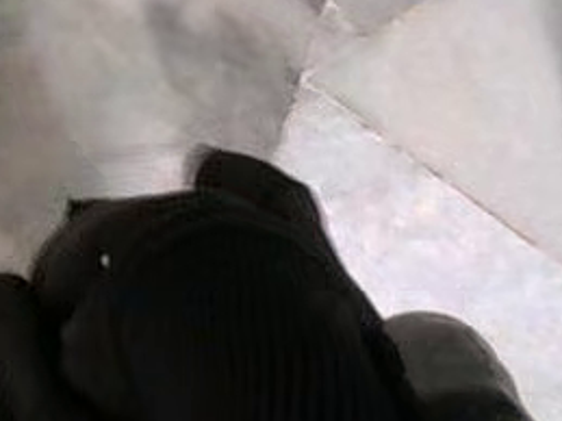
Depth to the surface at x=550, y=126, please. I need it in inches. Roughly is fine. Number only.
27
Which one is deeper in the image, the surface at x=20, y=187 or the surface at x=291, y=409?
surface at x=20, y=187
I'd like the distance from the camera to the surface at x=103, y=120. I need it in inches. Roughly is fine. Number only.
25
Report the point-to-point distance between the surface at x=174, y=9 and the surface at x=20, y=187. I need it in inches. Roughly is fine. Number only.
7
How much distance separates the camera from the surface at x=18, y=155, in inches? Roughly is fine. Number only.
25
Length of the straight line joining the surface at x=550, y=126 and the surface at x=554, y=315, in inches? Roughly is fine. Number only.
6
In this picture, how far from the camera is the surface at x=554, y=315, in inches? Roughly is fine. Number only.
27
